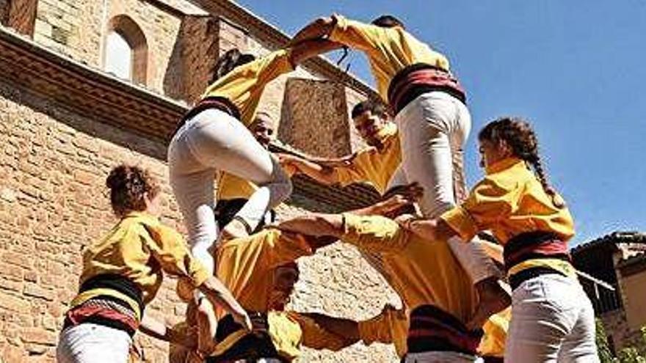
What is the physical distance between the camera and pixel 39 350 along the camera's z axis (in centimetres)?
968

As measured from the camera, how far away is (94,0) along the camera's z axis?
14.6m

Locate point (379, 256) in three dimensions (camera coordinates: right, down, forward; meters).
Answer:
(0.30, 0.40, 4.66)

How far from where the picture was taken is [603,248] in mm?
24047

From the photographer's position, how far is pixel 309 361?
1240 cm

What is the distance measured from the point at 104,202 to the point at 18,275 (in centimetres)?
163

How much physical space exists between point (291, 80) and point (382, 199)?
14.8 metres

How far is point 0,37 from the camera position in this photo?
1030cm

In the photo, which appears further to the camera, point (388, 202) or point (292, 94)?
point (292, 94)

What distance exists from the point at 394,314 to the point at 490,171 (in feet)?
3.10

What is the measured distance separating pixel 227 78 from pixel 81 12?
9301 millimetres

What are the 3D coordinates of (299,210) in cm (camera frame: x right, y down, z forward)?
(-37, 45, 1360)

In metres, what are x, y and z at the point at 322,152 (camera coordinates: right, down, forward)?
(-0.01, -0.57, 16.95)

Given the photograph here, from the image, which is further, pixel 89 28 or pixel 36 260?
pixel 89 28

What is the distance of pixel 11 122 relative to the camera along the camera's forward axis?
10.5 metres

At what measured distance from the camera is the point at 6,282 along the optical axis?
9.72 meters

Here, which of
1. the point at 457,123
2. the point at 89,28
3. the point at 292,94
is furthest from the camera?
the point at 292,94

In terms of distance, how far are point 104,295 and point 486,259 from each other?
1.67m

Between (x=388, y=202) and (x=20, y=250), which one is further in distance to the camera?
(x=20, y=250)

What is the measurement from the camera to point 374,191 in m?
14.5

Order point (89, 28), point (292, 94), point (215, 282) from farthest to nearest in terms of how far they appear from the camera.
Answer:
point (292, 94) → point (89, 28) → point (215, 282)

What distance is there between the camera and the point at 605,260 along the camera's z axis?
24.4 m

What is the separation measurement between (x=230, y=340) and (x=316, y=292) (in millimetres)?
9278
